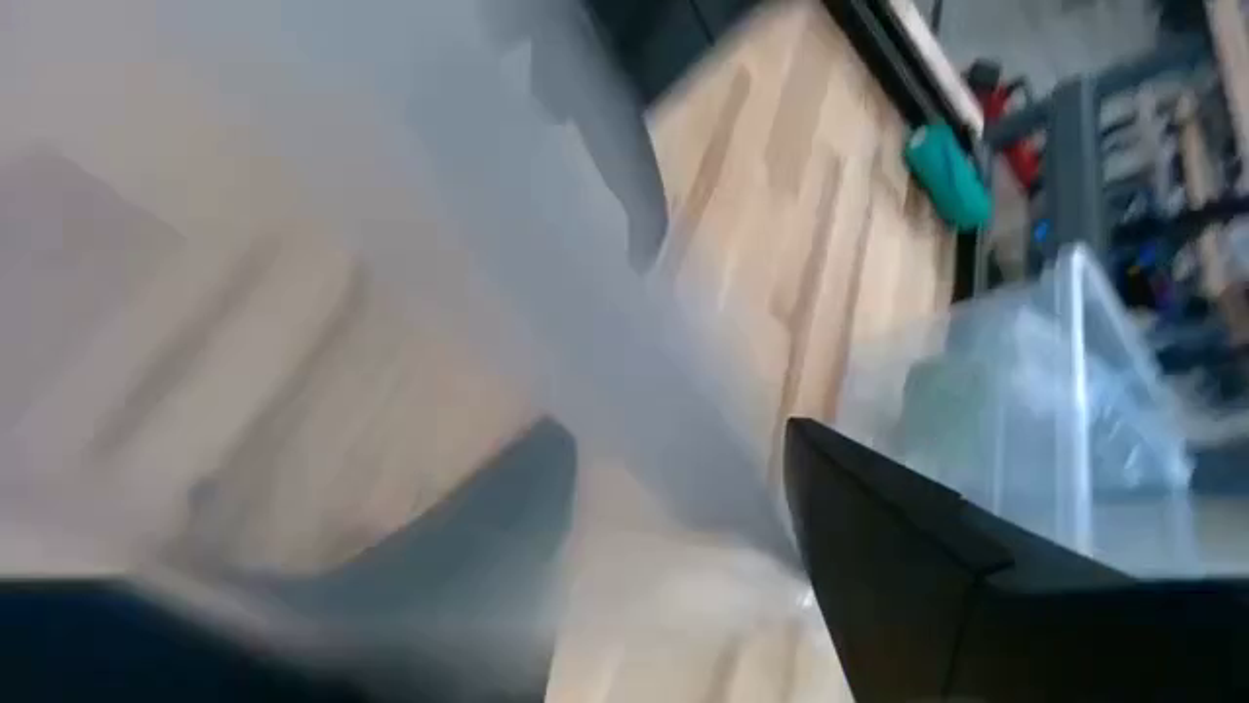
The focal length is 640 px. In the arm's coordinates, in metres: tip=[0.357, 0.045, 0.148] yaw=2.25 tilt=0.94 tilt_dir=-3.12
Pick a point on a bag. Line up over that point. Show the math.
Bag: at (393, 235)
Spot straight below the gripper: (358, 513)
Offset right in the image ≈ -0.002 m
Offset up in the image ≈ 0.110 m
Image right, in the arm's axes = (cos(yaw), sin(yaw)) = (cos(2.25), sin(2.25)) = (-0.628, 0.778)
Image up, in the arm's axes = (-sin(yaw), cos(yaw)) = (-0.778, -0.628)
Move = offset right × image right + offset up × image up = -0.002 × (-0.628, 0.778) + 0.110 × (-0.778, -0.628) = (-0.084, -0.071) m
New position = tip + move = (0.357, 0.045) + (-0.084, -0.071) = (0.273, -0.026) m
Length of the move = √((-0.084)² + (-0.071)²) = 0.110 m
Lined up already (within 0.02 m)? 0.110 ≥ 0.02, so no
